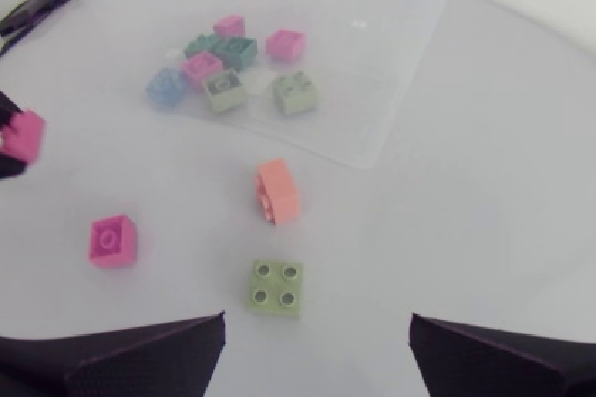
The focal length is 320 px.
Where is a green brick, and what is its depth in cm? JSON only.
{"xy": [278, 285], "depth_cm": 18.8}
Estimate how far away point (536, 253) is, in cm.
22.5
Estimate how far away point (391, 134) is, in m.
0.265
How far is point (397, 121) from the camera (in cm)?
27.1
